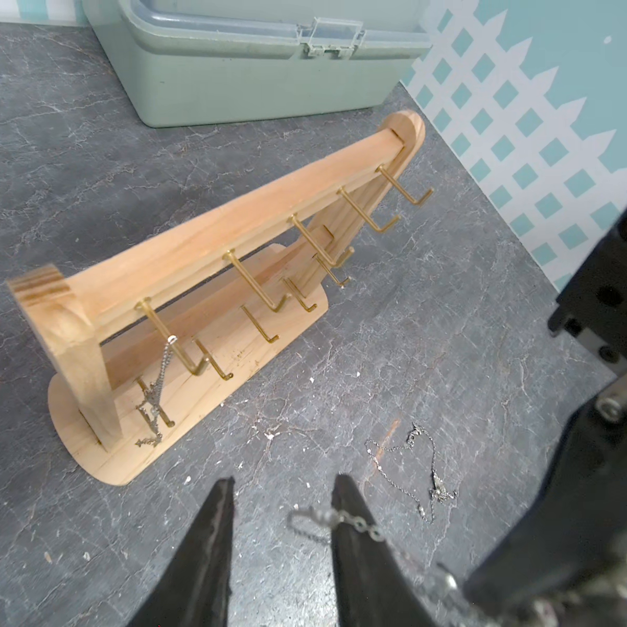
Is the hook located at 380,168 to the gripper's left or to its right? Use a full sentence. Aligning the TCP with the hook located at 380,168 requires a shift to the right.
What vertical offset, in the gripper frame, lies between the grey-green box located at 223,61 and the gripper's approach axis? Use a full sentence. Looking through the wrist camera, the vertical separation between the gripper's forward line and the grey-green box is 0.13 meters up.
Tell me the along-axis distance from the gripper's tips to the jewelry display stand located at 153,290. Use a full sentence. Along the tool axis, the jewelry display stand sits beyond the tool tip by 0.05 meters.
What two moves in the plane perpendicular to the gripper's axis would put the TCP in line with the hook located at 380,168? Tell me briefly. The gripper should go 0.06 meters right and 0.06 meters up.
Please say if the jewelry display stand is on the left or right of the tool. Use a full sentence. To center on the jewelry display stand, the arm must translate left.
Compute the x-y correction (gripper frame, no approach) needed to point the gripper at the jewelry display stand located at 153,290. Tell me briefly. Move 0.04 meters left and 0.04 meters up.
